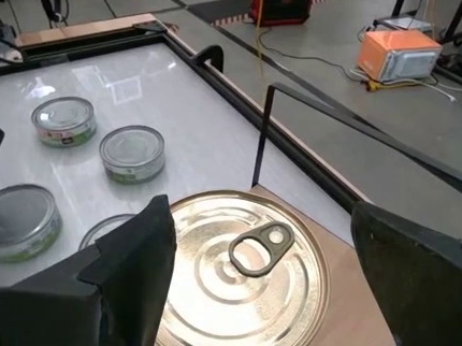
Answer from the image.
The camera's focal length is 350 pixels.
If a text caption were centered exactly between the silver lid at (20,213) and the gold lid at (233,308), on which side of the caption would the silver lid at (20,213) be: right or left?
left
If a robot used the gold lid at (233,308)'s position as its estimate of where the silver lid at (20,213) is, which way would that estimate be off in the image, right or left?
right
